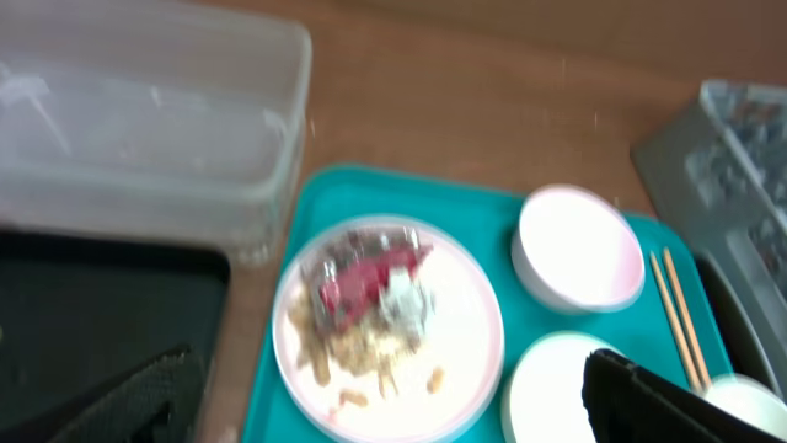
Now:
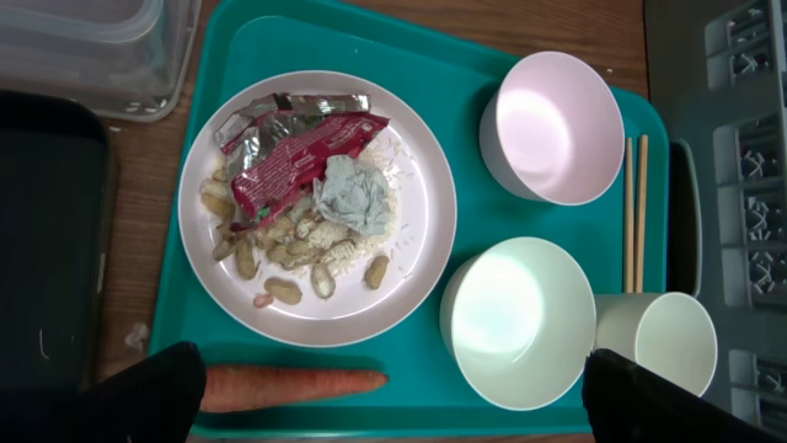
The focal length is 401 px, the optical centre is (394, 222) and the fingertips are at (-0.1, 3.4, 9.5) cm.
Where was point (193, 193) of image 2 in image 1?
[283, 314]
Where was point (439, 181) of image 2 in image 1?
[482, 294]
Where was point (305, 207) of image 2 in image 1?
[371, 318]
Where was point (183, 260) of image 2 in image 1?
[273, 369]
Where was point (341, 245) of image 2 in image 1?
[403, 352]
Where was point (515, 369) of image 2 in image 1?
out of view
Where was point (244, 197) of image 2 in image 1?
[329, 298]
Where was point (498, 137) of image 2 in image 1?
[525, 250]
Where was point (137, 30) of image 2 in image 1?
[268, 190]
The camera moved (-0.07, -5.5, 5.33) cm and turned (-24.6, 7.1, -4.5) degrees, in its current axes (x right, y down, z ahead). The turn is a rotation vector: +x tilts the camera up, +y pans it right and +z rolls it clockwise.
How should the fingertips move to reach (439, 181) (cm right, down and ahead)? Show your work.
Match in image 1: (482, 294)
Lens distortion: small
With the camera's turn undone = (482, 294) rotated by (24.6, -7.1, 4.5) degrees = (432, 124)
Disparity in y = 124 − 181 = -57 px
Pixels from centre = 124 − 222 = -98 px
Depth = (focal length × move down − pixels from centre × move ahead) / disparity = (401 × (-5.5) − (-98) × 5.33) / (-57) = (-2205.5 − (-522.34)) / (-57) = -1683.16 / (-57) = 29.5 cm
Right of the camera = (x − centre x) × depth / focal length = (439 − 394) × 29.5 / 401 = 3.3 cm
Down from the camera = (y − centre y) × depth / focal length = (181 − 222) × 29.5 / 401 = -3.0 cm
Offset = (right, down, depth) − fingertips = (3.3, -3.0, 29.5) − (-0.1, 3.4, 9.5) = (3.4, -6.4, 20.0) cm
Is that point where the fingertips would close? no
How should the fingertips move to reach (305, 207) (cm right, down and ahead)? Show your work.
Match in image 1: (371, 318)
Lens distortion: small
With the camera's turn undone = (371, 318) rotated by (24.6, -7.1, 4.5) degrees = (320, 139)
Disparity in y = 139 − 207 = -68 px
Pixels from centre = 139 − 222 = -83 px
Depth = (focal length × move down − pixels from centre × move ahead) / disparity = (401 × (-5.5) − (-83) × 5.33) / (-68) = (-2205.5 − (-442.39)) / (-68) = -1763.11 / (-68) = 25.9 cm
Right of the camera = (x − centre x) × depth / focal length = (305 − 394) × 25.9 / 401 = -5.7 cm
Down from the camera = (y − centre y) × depth / focal length = (207 − 222) × 25.9 / 401 = -1.0 cm
Offset = (right, down, depth) − fingertips = (-5.7, -1.0, 25.9) − (-0.1, 3.4, 9.5) = (-5.6, -4.4, 16.4) cm
Is that point where the fingertips would close? no
